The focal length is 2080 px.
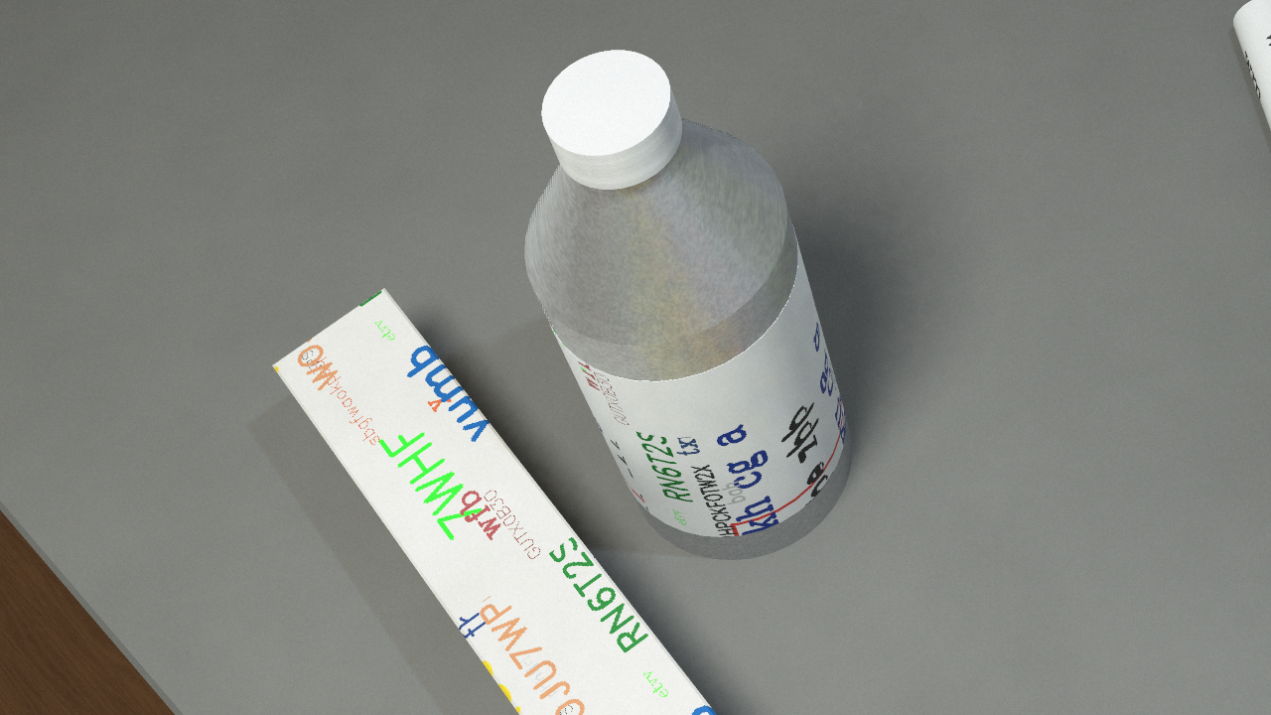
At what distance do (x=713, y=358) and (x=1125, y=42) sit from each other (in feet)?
0.75

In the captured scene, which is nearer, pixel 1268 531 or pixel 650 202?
pixel 650 202

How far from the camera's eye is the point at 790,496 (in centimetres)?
57.2

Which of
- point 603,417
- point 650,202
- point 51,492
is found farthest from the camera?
point 51,492

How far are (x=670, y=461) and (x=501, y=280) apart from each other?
139 millimetres

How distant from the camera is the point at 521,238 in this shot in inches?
26.41

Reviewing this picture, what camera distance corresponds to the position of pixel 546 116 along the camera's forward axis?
0.47 m

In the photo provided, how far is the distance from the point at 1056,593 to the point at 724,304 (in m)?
0.14

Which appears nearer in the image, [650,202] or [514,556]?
[650,202]

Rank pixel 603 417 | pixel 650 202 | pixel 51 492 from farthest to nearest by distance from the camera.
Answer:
pixel 51 492 > pixel 603 417 > pixel 650 202

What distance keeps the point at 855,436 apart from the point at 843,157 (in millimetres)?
101

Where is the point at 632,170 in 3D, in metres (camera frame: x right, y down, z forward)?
(-0.001, -0.042, 0.468)

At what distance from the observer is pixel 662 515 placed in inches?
22.96

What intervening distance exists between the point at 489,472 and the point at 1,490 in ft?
0.61

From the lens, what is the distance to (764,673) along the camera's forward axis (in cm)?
57.4

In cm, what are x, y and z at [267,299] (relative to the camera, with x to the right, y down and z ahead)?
(-12.0, -1.9, 68.1)

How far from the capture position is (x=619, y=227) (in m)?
0.48

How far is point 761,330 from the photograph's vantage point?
1.667ft

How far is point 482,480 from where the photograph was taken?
0.57 metres

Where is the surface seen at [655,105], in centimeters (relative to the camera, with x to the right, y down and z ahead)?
(0.5, -5.6, 46.7)

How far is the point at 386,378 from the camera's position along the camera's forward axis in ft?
1.96

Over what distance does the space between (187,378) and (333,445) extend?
10.2 centimetres
